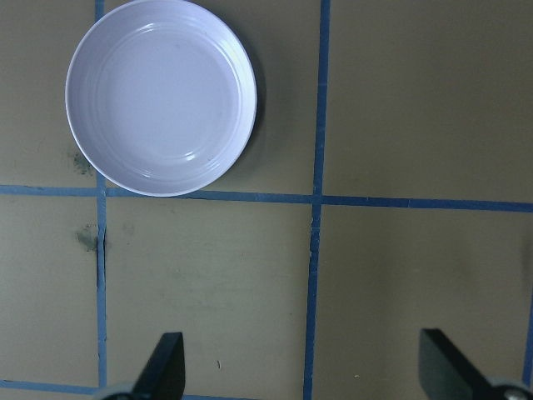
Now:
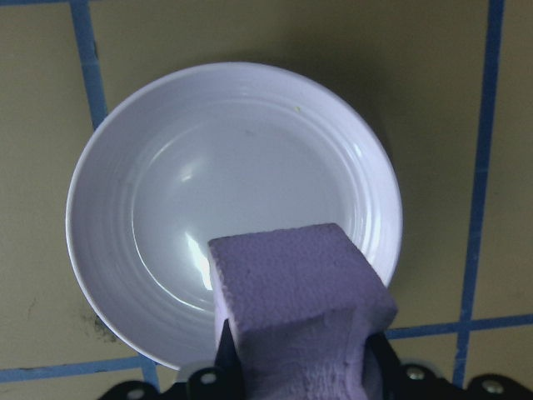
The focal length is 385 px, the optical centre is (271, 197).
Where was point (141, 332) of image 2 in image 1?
[97, 157]
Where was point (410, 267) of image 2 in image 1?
[276, 147]
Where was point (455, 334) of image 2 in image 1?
[310, 205]
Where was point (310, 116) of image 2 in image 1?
[211, 35]
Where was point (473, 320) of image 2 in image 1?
[323, 195]
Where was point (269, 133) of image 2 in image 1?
[189, 46]
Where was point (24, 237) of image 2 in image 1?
[45, 96]
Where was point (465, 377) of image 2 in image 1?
[320, 243]
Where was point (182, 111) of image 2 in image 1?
[140, 27]
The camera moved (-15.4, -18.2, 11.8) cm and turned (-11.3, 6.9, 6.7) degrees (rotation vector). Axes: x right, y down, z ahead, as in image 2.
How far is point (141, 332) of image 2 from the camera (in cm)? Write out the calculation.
Same point in image 1: (97, 157)
Lens distortion: small
With the camera's turn undone = (97, 157) rotated by (11.3, -6.9, -6.7) degrees = (21, 98)
Disparity in y = 98 − 332 = -234 px
Pixels from centre = 98 − 197 = -99 px
Depth = (focal length × move down − pixels from centre × move ahead) ÷ disparity = (385 × (-18.2) − (-99) × 11.8) ÷ (-234) = (-7007 − (-1168.2)) ÷ (-234) = -5838.8 ÷ (-234) = 25.0 cm
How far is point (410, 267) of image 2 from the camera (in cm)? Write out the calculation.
Same point in image 1: (276, 147)
Lens distortion: small
With the camera's turn undone = (276, 147) rotated by (11.3, -6.9, -6.7) degrees = (218, 69)
Disparity in y = 69 − 267 = -198 px
Pixels from centre = 69 − 197 = -128 px
Depth = (focal length × move down − pixels from centre × move ahead) ÷ disparity = (385 × (-18.2) − (-128) × 11.8) ÷ (-198) = (-7007 − (-1510.4)) ÷ (-198) = -5496.6 ÷ (-198) = 27.8 cm
